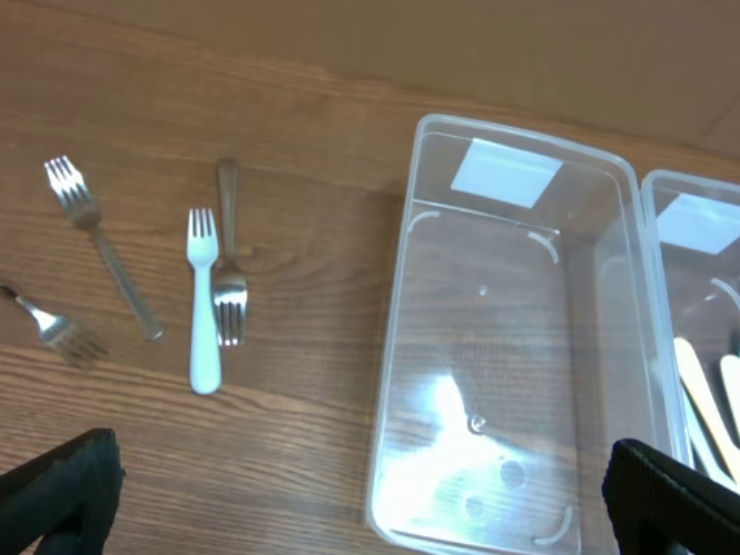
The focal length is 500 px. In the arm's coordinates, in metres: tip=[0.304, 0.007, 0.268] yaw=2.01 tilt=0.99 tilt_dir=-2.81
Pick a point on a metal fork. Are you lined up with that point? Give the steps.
Metal fork: pixel (80, 207)
Where the gripper would land if lowered straight down: (293, 535)
Error right in the picture ≈ -0.198 m
Error up in the picture ≈ 0.243 m
Picture right, in the arm's axes = (cos(yaw), sin(yaw)) = (cos(2.01), sin(2.01)) = (-0.425, 0.905)
Picture up, in the arm's axes = (-sin(yaw), cos(yaw)) = (-0.905, -0.425)
Move = error right * picture right + error up * picture up = -0.198 * (-0.425, 0.905) + 0.243 * (-0.905, -0.425) = (-0.136, -0.282) m
New position = tip + move = (0.304, 0.007) + (-0.136, -0.282) = (0.168, -0.275) m
Length of the move = sqrt((-0.136)^2 + (-0.282)^2) = 0.313 m
Lined up (within 0.02 m)? 0.313 >= 0.02, so no
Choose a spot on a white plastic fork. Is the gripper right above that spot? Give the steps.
White plastic fork: pixel (201, 239)
Where the gripper would land if lowered straight down: (293, 535)
Error right in the picture ≈ -0.095 m
Error up in the picture ≈ 0.220 m
Picture right, in the arm's axes = (cos(yaw), sin(yaw)) = (cos(2.01), sin(2.01)) = (-0.425, 0.905)
Picture up, in the arm's axes = (-sin(yaw), cos(yaw)) = (-0.905, -0.425)
Move = error right * picture right + error up * picture up = -0.095 * (-0.425, 0.905) + 0.220 * (-0.905, -0.425) = (-0.159, -0.179) m
New position = tip + move = (0.304, 0.007) + (-0.159, -0.179) = (0.145, -0.172) m
Length of the move = sqrt((-0.159)^2 + (-0.179)^2) = 0.239 m
Lined up (within 0.02 m)? 0.239 >= 0.02, so no
